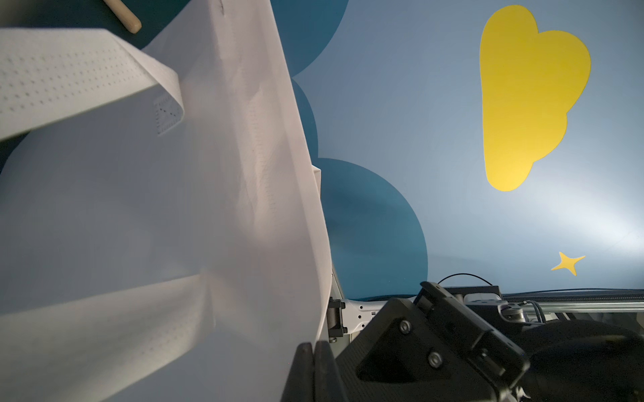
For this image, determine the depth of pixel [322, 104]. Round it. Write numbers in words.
fifty-nine centimetres

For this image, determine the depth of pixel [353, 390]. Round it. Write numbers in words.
seven centimetres

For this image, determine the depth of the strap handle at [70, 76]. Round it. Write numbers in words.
eight centimetres

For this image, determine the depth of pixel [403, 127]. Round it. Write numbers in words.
fifty-six centimetres

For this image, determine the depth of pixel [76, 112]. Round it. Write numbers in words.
nine centimetres

